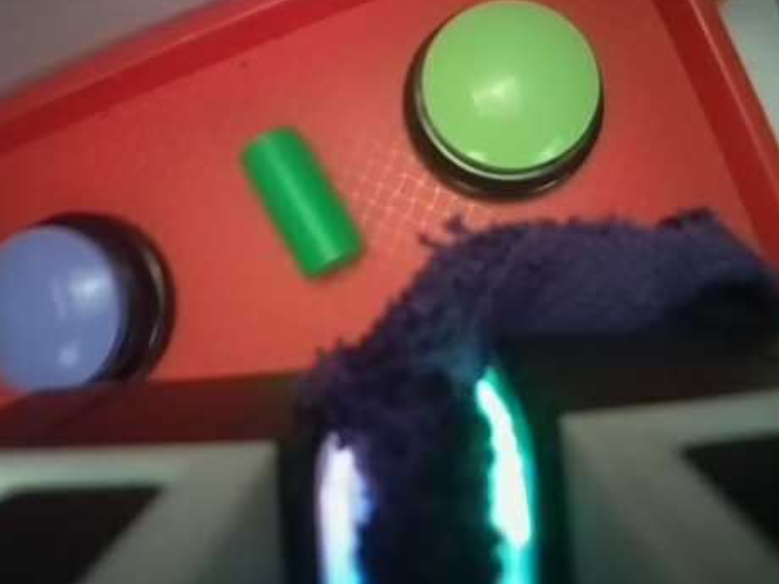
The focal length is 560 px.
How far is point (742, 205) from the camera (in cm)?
24.8
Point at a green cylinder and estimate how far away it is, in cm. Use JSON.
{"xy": [302, 202], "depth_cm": 23.9}
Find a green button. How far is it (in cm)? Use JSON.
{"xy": [508, 71], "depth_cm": 23.3}
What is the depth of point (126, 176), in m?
0.267
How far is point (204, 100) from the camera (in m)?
0.269
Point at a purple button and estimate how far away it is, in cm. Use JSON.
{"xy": [49, 298], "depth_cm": 23.3}
